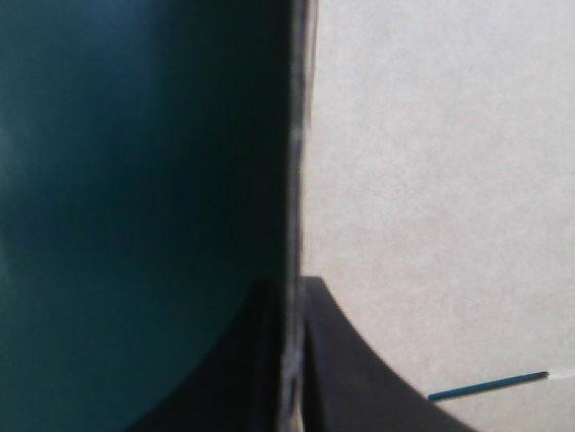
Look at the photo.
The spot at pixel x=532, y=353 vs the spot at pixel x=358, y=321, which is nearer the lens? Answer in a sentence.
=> The spot at pixel x=358, y=321 is closest.
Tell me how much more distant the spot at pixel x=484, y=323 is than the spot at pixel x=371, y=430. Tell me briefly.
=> By about 0.135 m.
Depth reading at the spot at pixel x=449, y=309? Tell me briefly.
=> Close to 0.190 m.
